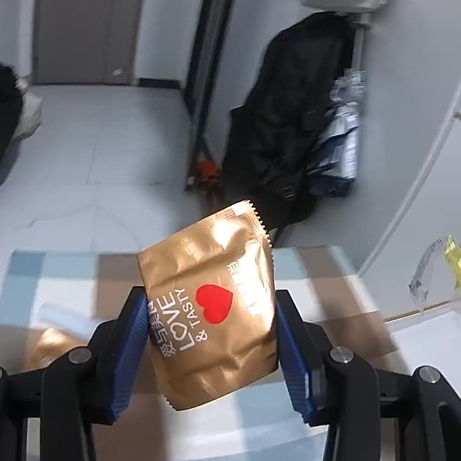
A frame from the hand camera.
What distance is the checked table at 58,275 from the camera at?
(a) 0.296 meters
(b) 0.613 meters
a
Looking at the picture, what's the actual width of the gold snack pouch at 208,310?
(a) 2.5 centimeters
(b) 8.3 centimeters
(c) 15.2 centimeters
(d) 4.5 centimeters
d
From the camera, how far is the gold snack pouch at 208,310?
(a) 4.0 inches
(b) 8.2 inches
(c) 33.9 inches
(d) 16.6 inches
a
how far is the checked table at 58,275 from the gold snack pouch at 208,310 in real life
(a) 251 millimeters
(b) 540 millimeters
a
